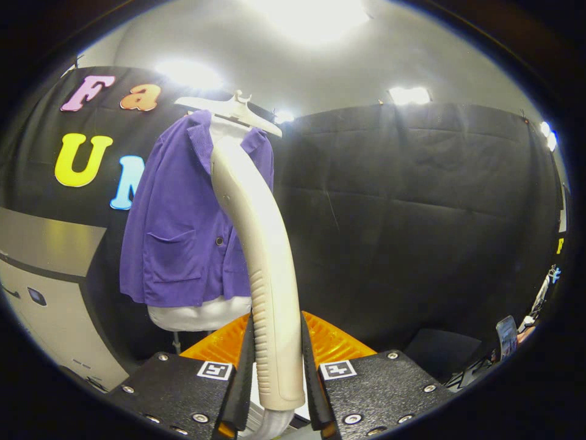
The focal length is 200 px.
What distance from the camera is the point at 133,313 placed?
66.7 centimetres

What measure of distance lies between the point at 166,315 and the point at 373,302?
0.740 m

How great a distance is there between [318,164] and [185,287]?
0.891 meters

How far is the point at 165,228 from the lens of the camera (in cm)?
39.7

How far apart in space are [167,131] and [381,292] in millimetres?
944

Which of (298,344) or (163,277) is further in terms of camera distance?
(163,277)

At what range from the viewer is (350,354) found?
0.249 feet

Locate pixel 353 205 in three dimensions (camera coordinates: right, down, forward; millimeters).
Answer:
(265, -76, 842)

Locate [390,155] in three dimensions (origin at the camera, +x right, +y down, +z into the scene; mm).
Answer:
(424, -320, 752)

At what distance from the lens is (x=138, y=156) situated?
0.709 metres

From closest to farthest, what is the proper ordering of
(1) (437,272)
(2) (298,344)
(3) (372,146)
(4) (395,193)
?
(2) (298,344) → (1) (437,272) → (4) (395,193) → (3) (372,146)

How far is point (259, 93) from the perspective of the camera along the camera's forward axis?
1650mm

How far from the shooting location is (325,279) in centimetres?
87.1

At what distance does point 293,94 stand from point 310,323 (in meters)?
2.156

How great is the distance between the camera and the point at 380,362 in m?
0.058

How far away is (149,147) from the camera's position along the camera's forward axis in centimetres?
74.3

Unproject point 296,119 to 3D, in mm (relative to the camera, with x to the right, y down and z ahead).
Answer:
(41, -784, 1204)

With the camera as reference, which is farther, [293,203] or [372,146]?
[293,203]

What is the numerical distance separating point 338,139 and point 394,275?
2.603ft

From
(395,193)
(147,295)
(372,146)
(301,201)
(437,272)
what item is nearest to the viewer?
(147,295)

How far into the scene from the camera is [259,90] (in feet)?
5.412

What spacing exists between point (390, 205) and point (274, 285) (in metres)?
0.747

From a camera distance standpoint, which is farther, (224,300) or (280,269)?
(224,300)
